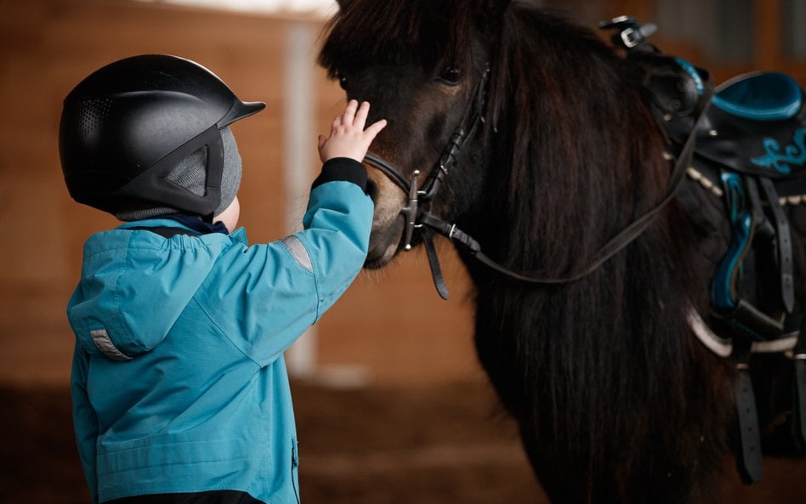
How much length does the black cuff have? Measure in metres. Just the number. Answer: 0.06
Give me the width of the jacket sleeve at pixel (295, 268), please. Measure in metres. Just the number. Answer: 0.11
Judging by the image, how wide do you think the black riding helmet is? Measure in metres. Just the number. Answer: 0.20
Could you tell me the width of the horse mane at pixel (561, 230)? Measure in metres. Just the number. Answer: 0.36
